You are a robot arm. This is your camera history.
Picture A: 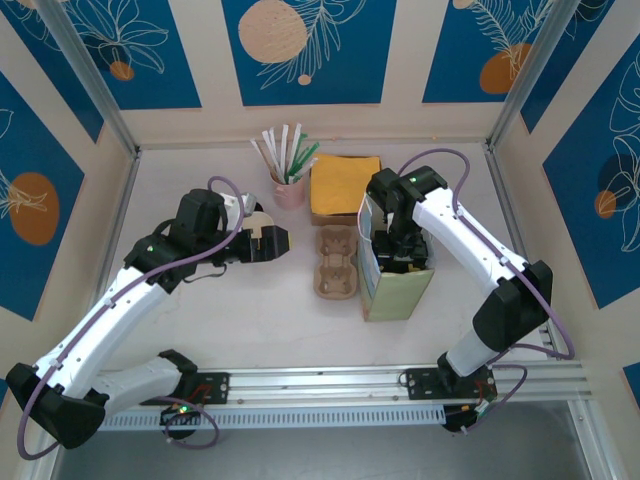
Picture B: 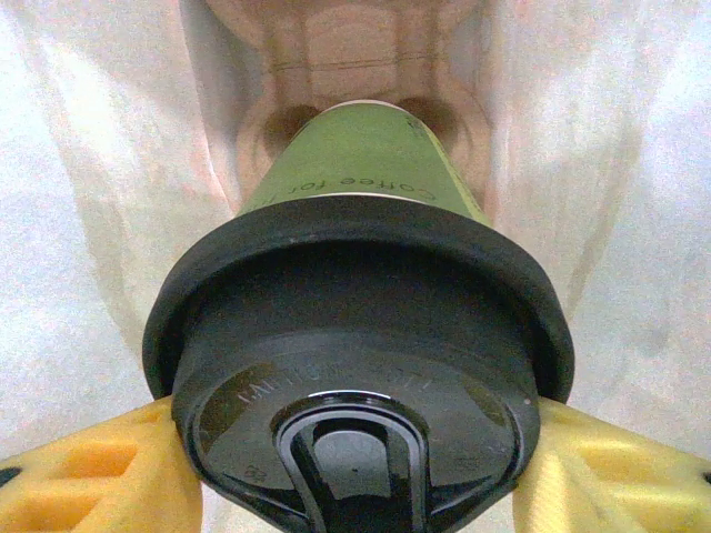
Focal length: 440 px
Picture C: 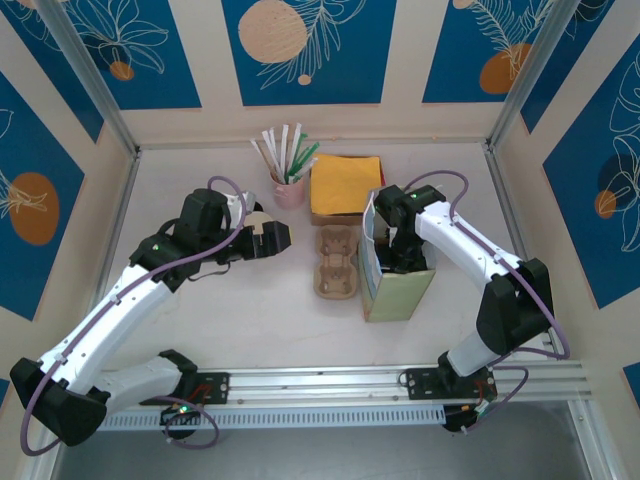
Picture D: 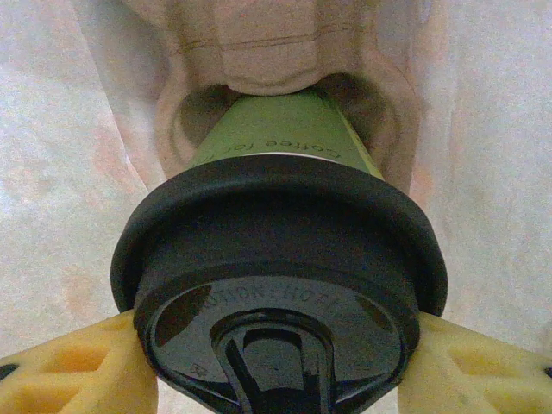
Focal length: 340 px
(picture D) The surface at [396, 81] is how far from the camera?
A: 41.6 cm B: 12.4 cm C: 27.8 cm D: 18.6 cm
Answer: B
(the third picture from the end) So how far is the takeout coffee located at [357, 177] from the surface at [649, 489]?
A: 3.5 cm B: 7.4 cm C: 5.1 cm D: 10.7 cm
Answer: B
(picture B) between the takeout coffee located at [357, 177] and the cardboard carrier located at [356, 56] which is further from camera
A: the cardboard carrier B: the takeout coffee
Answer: A
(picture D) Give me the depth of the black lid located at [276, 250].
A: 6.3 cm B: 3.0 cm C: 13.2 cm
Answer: A
